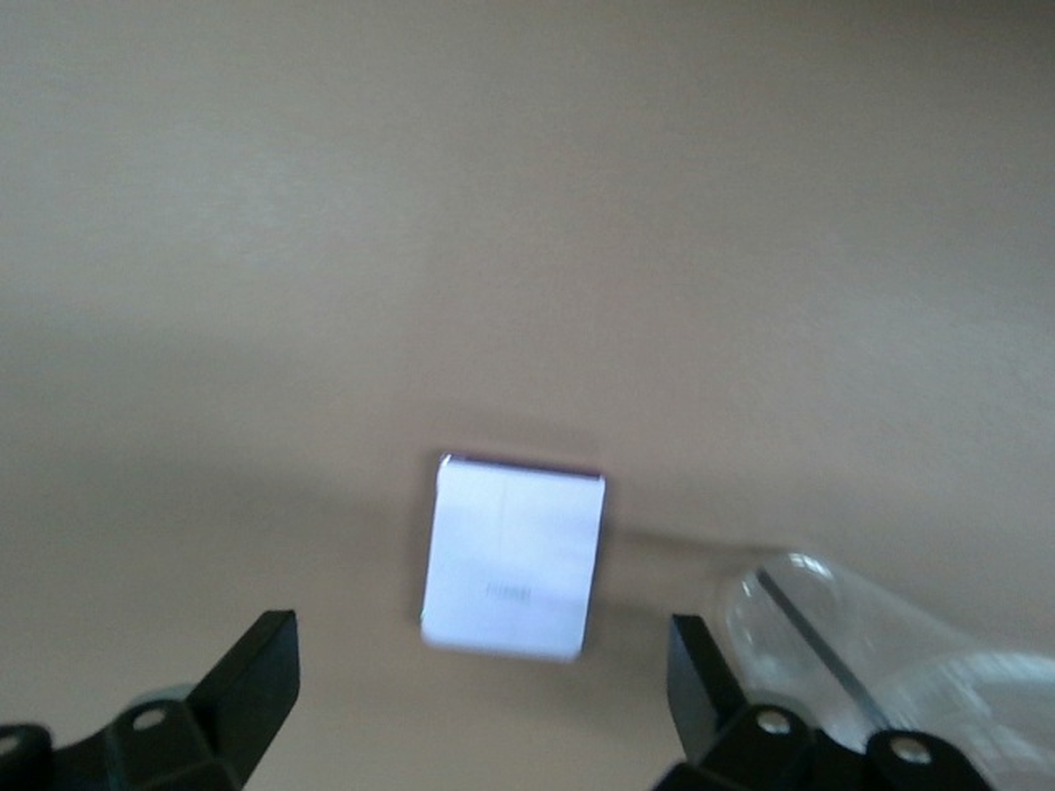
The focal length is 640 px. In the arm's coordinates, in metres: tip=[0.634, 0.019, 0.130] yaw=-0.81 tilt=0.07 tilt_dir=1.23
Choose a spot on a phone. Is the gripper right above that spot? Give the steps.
Phone: at (513, 556)
Going straight down, the gripper lands at: (513, 516)
Gap right in the image ≈ 0.000 m
Gap up in the image ≈ -0.018 m
Image right, in the arm's axes = (cos(yaw), sin(yaw)) = (cos(-0.81), sin(-0.81)) = (0.689, -0.724)
Image up, in the arm's axes = (-sin(yaw), cos(yaw)) = (0.724, 0.689)
Move = gap right · image right + gap up · image up = 0.000 · (0.689, -0.724) + (-0.018) · (0.724, 0.689) = (-0.013, -0.012) m
Target = tip + move = (0.634, 0.019) + (-0.013, -0.012) = (0.621, 0.007) m
Length of the move = √((-0.013)² + (-0.012)²) = 0.018 m
Lined up (within 0.02 m)? 0.018 < 0.02, so yes
